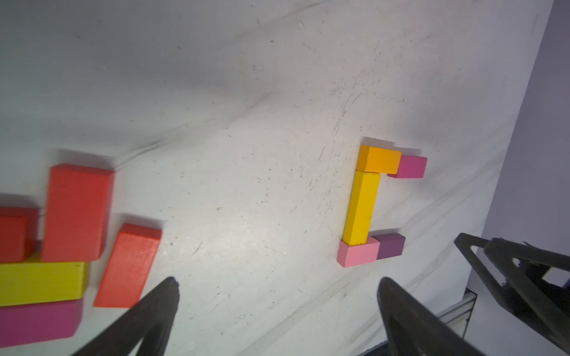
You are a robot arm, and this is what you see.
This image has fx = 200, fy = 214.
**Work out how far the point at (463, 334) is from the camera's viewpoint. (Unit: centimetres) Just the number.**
56.3

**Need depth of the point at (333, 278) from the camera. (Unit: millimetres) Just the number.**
278

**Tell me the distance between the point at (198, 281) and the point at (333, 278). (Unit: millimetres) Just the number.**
178

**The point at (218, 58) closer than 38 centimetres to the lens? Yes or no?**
Yes

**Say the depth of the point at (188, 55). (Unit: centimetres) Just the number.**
15.4

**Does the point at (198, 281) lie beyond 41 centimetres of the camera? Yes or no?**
No

